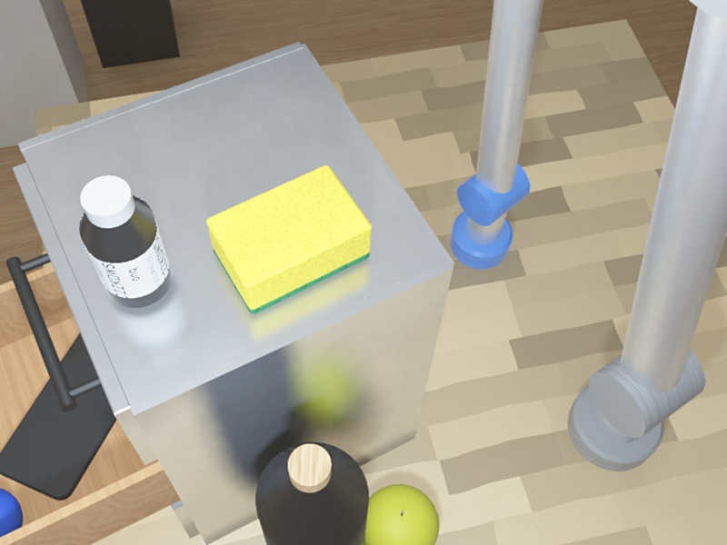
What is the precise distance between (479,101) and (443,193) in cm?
16.7

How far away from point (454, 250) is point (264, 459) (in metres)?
0.399

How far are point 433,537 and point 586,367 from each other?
284mm

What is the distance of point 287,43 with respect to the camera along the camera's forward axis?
231.9 cm

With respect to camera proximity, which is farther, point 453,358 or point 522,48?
point 453,358

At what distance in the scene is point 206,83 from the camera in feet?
2.316

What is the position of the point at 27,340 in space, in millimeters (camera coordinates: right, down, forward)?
(-328, 66, 839)

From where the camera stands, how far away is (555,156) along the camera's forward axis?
113.5cm

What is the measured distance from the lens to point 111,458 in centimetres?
78.1

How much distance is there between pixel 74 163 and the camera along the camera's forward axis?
660mm

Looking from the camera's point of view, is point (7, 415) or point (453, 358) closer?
point (7, 415)

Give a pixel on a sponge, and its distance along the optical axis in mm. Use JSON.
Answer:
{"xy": [290, 238], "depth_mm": 582}

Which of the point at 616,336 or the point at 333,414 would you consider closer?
the point at 333,414

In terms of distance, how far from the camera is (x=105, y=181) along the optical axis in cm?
52.9

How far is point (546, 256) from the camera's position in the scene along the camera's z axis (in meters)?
1.055

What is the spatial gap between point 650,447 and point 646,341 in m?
0.202

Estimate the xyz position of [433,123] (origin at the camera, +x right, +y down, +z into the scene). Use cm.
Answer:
(9.4, -20.1, 115.8)

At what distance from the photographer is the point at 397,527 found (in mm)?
813
